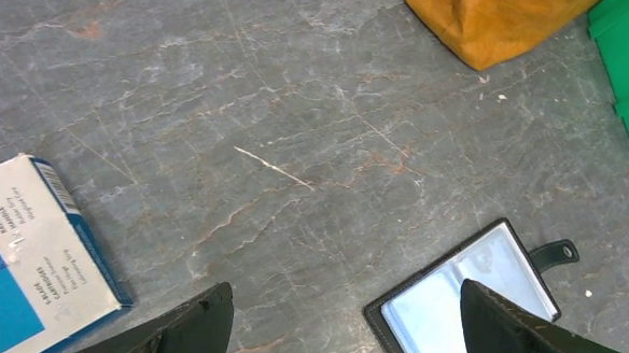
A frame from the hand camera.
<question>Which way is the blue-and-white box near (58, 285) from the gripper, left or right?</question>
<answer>I'd say left.</answer>
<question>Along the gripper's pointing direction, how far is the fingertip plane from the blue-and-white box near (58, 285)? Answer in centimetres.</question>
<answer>It's 5.9 cm.</answer>
